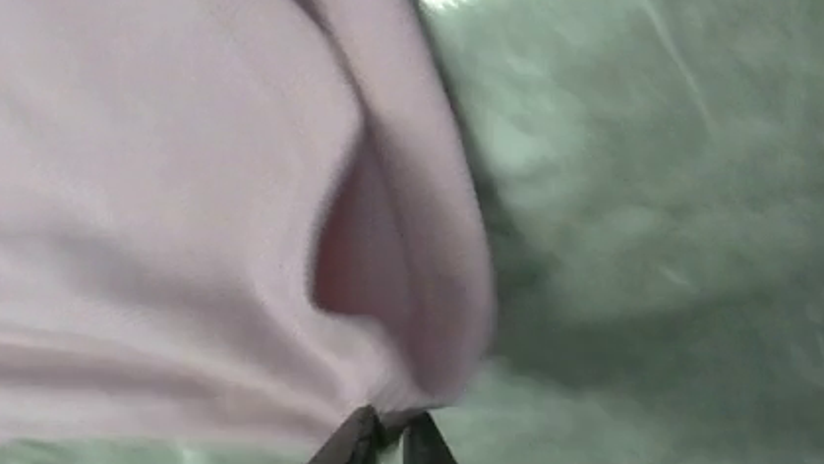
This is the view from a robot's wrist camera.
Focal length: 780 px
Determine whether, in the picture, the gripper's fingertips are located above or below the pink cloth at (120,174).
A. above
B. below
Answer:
B.
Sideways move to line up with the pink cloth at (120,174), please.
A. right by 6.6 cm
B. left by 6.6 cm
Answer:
B.
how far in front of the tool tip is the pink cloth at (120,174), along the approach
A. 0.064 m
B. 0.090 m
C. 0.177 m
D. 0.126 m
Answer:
A.
